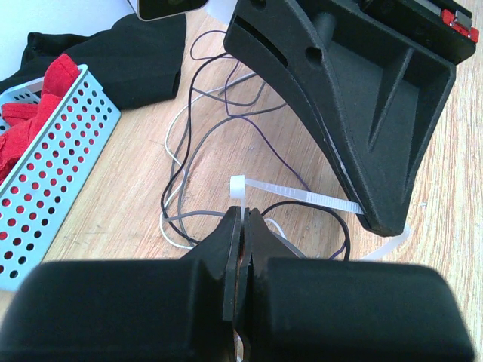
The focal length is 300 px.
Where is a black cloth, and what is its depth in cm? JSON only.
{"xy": [134, 58], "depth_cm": 48.3}
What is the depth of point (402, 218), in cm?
12.2
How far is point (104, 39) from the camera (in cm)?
50.9
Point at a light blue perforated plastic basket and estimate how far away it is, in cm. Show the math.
Location: (39, 191)
Opposite edges: (17, 163), (76, 195)
Apparent span = sqrt((76 - 17)**2 + (195 - 163)**2) = 67 px
Real span ~ 7.8 cm
Distance from the camera = focal length * real span / apparent span = 300 * 7.8 / 67 = 34.9 cm
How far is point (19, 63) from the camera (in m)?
0.525
